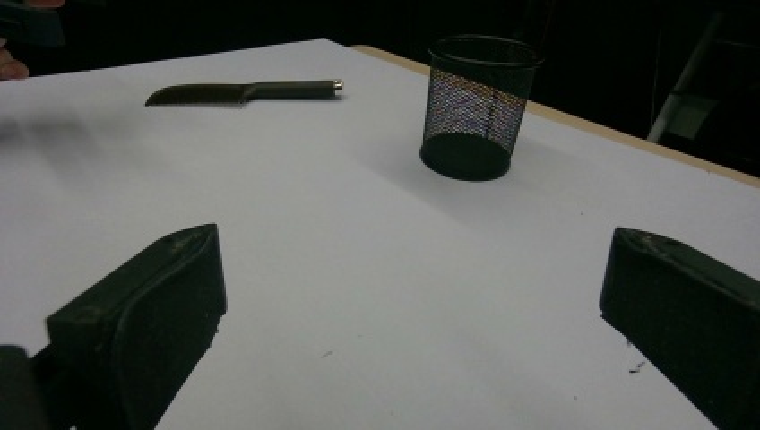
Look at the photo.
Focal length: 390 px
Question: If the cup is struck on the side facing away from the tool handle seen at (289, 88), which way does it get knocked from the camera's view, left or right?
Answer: Left.

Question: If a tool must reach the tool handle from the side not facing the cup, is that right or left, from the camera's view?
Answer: Left.

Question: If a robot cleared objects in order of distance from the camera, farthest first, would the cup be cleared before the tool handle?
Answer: No.

